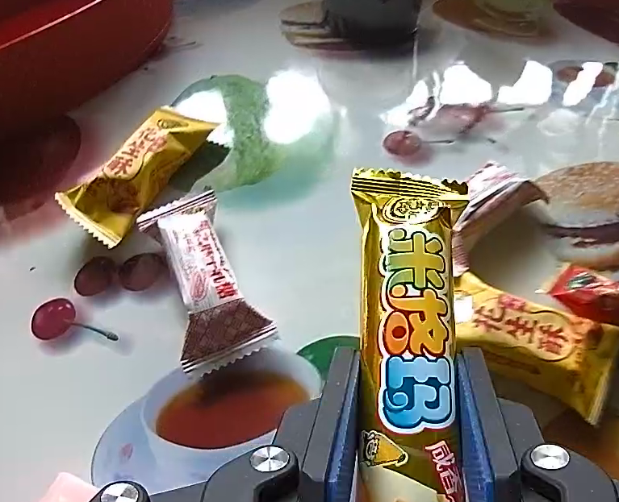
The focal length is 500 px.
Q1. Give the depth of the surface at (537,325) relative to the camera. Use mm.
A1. It's 149 millimeters away.

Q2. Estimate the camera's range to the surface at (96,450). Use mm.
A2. Its depth is about 149 millimeters.

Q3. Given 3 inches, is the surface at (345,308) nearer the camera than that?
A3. nope

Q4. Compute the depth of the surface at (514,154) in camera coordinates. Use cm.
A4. Approximately 22.8 centimeters.

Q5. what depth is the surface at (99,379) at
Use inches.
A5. It's about 6.5 inches away.

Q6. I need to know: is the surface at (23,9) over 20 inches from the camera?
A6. nope

